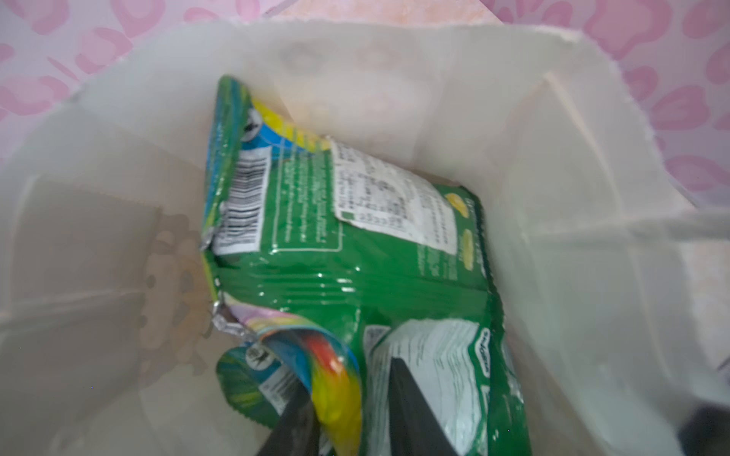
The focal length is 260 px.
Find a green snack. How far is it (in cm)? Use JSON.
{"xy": [348, 244], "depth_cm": 9.8}
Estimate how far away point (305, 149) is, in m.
0.11
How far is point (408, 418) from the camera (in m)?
0.07
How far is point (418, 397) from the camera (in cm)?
7.3
